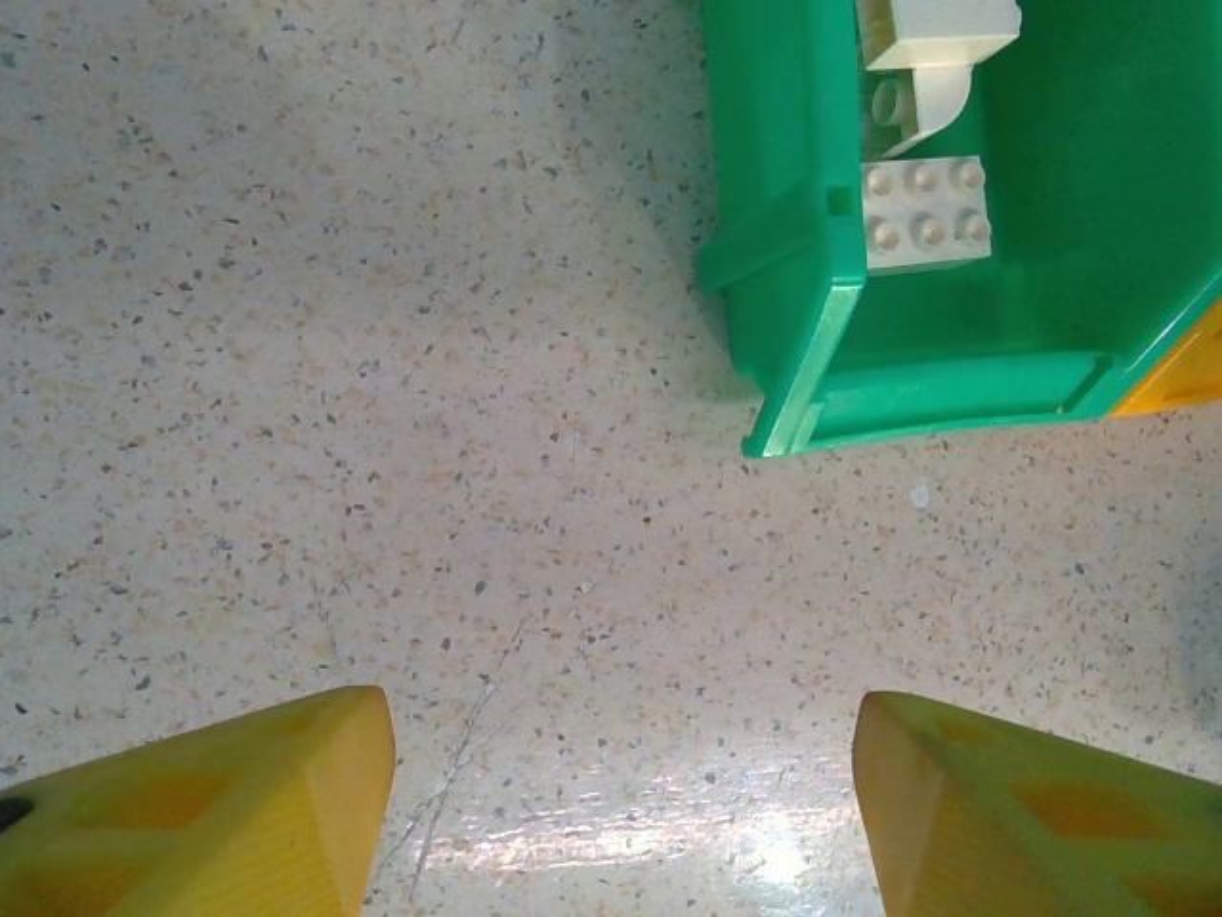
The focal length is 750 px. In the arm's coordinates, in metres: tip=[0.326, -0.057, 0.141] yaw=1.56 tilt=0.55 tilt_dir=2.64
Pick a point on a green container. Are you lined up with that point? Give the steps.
Green container: pixel (1093, 119)
Where the gripper would land: (502, 578)
Error right in the image ≈ 0.165 m
Error up in the image ≈ 0.133 m
Image right, in the arm's axes = (cos(yaw), sin(yaw)) = (cos(1.56), sin(1.56)) = (0.011, 1.000)
Image up, in the arm's axes = (-sin(yaw), cos(yaw)) = (-1.000, 0.011)
Move = error right × image right + error up × image up = 0.165 × (0.011, 1.000) + 0.133 × (-1.000, 0.011) = (-0.131, 0.166) m
Goal = tip + move = (0.326, -0.057) + (-0.131, 0.166) = (0.195, 0.109) m
Distance to move = √((-0.131)² + 0.166²) = 0.211 m
Lined up (within 0.02 m)? 0.211 ≥ 0.02, so no
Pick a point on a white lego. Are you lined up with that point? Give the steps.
White lego: pixel (927, 218)
Where the gripper would land: (502, 578)
Error right in the image ≈ 0.125 m
Error up in the image ≈ 0.107 m
Image right, in the arm's axes = (cos(yaw), sin(yaw)) = (cos(1.56), sin(1.56)) = (0.011, 1.000)
Image up, in the arm's axes = (-sin(yaw), cos(yaw)) = (-1.000, 0.011)
Move = error right × image right + error up × image up = 0.125 × (0.011, 1.000) + 0.107 × (-1.000, 0.011) = (-0.106, 0.126) m
Goal = tip + move = (0.326, -0.057) + (-0.106, 0.126) = (0.220, 0.069) m
Distance to move = √((-0.106)² + 0.126²) = 0.165 m
Lined up (within 0.02 m)? 0.165 ≥ 0.02, so no
